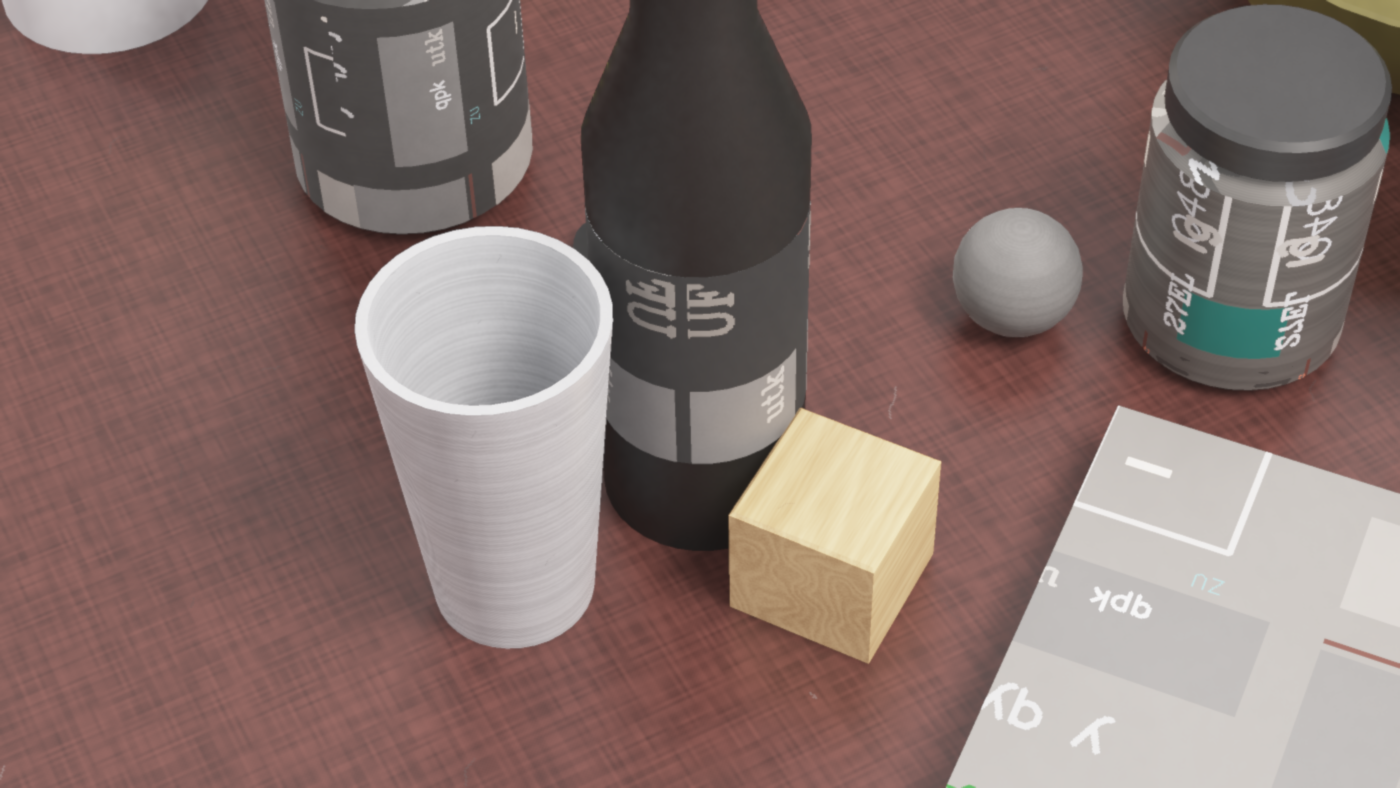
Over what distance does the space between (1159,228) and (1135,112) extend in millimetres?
126

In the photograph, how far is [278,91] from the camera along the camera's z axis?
883 millimetres

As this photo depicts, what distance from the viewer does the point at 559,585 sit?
0.709 meters

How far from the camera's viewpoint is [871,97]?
34.50 inches

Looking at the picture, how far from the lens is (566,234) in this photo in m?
0.835

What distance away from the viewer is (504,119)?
81.6 cm

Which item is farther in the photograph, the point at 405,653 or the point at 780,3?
the point at 780,3

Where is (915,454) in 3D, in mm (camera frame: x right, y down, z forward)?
(60, 17, 714)

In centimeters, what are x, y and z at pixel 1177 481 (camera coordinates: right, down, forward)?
(13.7, 2.5, 73.4)

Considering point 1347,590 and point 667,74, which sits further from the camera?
point 1347,590

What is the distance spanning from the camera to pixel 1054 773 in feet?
2.199

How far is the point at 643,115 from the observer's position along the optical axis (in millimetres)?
636

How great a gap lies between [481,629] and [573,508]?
0.188 ft

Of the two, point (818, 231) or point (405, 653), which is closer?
point (405, 653)

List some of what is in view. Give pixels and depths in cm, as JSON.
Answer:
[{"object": "ball", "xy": [1017, 272], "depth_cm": 77.3}, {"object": "block", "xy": [833, 534], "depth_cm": 69.6}]

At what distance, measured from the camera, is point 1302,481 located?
73.4 centimetres

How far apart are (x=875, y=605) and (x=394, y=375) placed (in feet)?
0.477

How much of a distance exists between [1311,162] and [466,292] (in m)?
0.236
